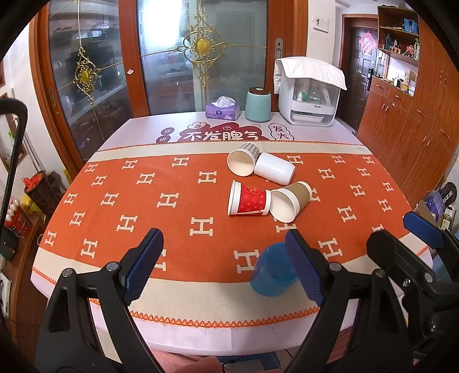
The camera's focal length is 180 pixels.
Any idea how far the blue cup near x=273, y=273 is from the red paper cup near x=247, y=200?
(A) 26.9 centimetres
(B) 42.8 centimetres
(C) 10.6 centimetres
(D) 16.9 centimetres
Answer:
D
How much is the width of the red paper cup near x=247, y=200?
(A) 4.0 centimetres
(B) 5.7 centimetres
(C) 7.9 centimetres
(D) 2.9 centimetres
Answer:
B
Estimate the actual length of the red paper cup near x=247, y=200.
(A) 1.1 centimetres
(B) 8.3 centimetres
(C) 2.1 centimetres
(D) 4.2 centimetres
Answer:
B
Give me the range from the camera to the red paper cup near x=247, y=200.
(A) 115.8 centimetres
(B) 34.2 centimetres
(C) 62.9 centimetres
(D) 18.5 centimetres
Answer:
B
